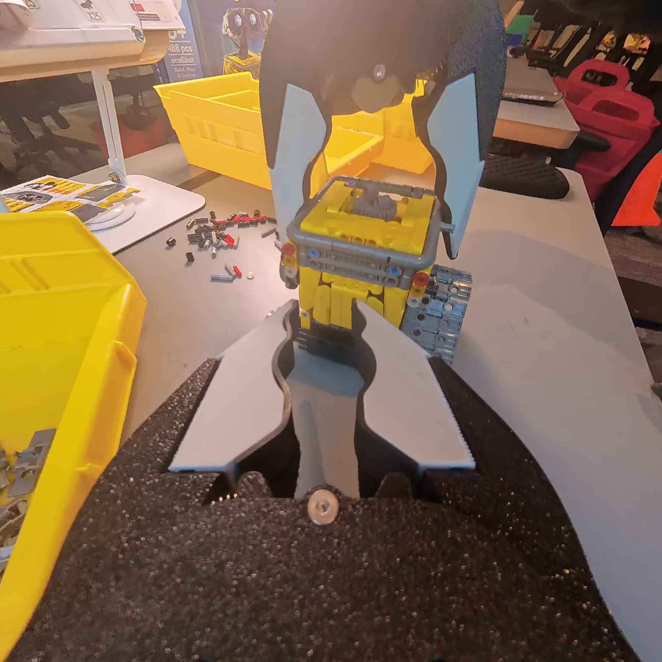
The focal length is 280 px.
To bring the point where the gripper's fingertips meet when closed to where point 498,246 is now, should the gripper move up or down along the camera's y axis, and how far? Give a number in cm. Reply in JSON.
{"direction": "up", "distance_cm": 9.8}

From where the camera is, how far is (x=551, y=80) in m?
0.988

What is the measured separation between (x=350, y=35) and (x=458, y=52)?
0.163 ft

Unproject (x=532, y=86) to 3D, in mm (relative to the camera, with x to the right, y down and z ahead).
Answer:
(641, -778, 885)

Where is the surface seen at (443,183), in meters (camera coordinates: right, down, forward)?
(0.067, -0.087, 0.165)

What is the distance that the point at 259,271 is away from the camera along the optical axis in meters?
0.308

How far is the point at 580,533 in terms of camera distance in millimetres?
166

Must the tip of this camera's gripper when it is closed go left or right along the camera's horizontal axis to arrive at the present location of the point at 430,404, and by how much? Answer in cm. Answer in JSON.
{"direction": "right", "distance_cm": 2.8}

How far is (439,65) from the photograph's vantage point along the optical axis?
0.136 metres

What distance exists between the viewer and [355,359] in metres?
0.219

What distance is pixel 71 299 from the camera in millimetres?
208

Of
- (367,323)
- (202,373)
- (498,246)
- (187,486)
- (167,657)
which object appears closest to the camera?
(167,657)

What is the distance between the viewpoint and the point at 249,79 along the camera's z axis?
0.525m

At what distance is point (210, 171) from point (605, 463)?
0.603 metres

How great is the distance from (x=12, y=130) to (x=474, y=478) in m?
2.266

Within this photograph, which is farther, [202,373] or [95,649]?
[202,373]

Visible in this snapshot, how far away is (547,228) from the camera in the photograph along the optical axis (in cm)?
41.0

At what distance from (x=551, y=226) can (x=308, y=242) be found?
17.42 inches

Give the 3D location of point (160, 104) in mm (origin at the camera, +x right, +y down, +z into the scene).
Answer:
(-1136, -1505, 1850)

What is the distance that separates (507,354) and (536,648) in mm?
252

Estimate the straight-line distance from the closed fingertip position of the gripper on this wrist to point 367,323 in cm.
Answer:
4.2

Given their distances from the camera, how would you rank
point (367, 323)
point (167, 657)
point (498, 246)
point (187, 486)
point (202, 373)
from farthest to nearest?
point (498, 246)
point (367, 323)
point (202, 373)
point (187, 486)
point (167, 657)

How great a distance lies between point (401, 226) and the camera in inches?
6.41

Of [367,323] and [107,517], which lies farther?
[367,323]

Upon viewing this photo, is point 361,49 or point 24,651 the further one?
point 361,49

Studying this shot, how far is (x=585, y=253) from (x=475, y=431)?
1.461 ft

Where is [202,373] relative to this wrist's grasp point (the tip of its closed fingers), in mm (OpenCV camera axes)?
(-41, 28, -64)
